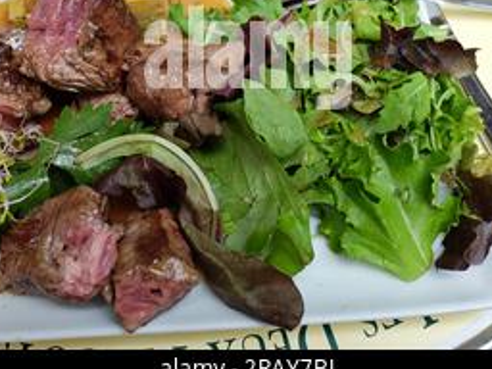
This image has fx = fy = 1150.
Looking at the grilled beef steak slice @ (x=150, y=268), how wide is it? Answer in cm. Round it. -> A gripper closing on the grilled beef steak slice @ (x=150, y=268) needs an opening of about 3 cm.
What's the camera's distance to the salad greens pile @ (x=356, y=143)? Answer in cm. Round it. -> Relative to the camera, the salad greens pile @ (x=356, y=143) sits at a depth of 48 cm.
